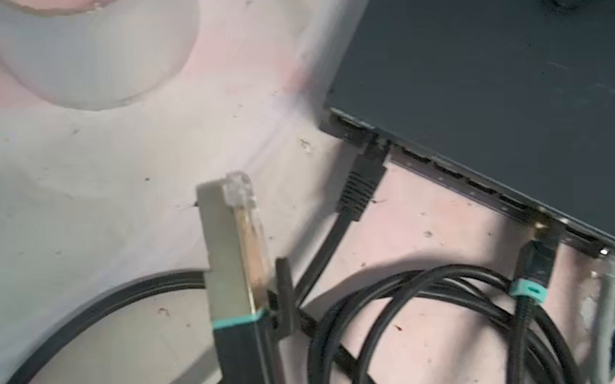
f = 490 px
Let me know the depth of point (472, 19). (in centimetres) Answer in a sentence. Its depth is about 22.3 centimeters.
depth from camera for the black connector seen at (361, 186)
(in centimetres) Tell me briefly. About 19.8 centimeters.
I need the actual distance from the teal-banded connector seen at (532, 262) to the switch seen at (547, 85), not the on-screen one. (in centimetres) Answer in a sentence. They're about 7.0 centimeters apart.
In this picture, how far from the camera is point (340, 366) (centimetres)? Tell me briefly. Looks like 18.7 centimeters.
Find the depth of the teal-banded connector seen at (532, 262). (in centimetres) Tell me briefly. Close to 19.1 centimeters.
